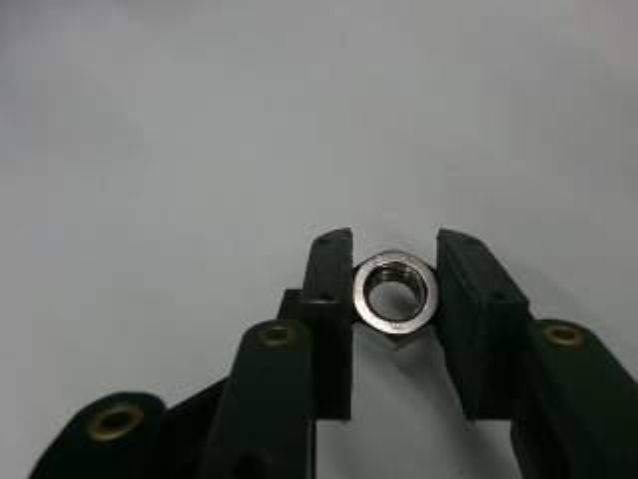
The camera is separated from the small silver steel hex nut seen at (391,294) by 4.3 inches.
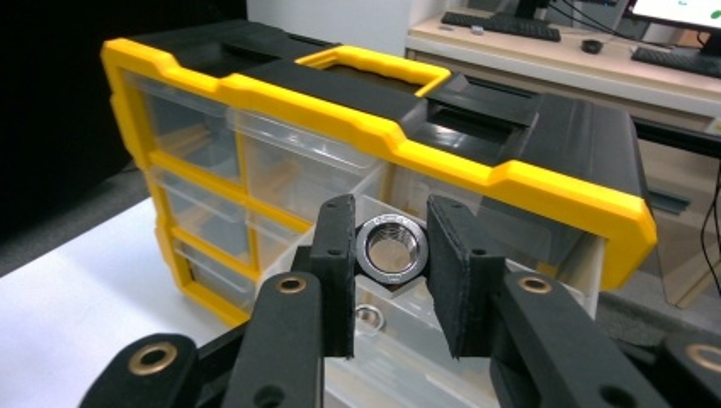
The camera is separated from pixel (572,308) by 2.5 inches.
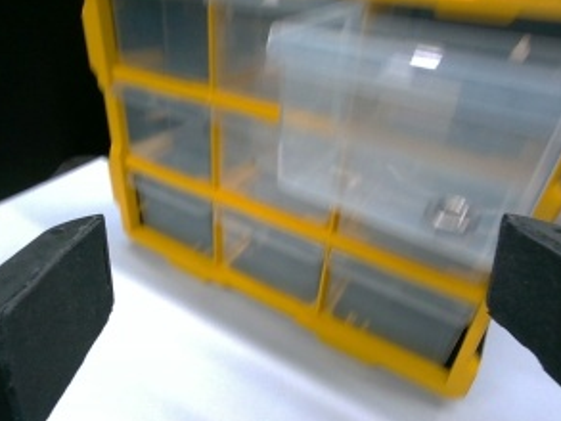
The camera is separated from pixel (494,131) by 6.0 inches.
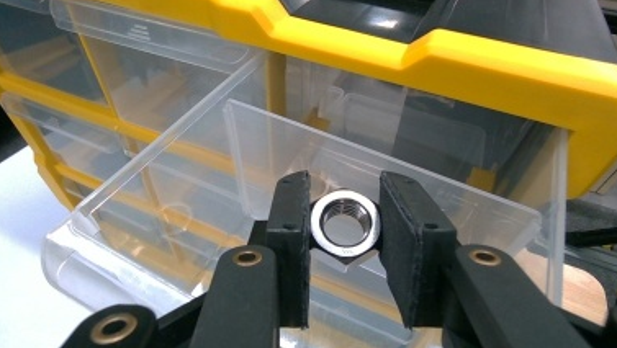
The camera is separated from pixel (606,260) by 49.9 inches.
